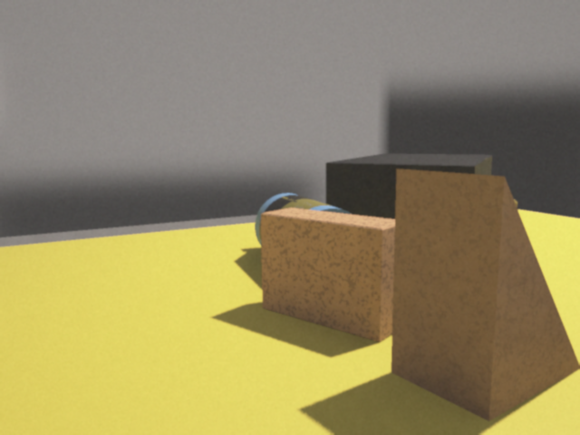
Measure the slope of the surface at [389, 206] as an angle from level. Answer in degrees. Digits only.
90
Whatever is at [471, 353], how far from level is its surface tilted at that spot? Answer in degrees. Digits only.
90
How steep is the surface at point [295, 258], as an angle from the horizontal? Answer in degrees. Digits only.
90
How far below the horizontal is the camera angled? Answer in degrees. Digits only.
10
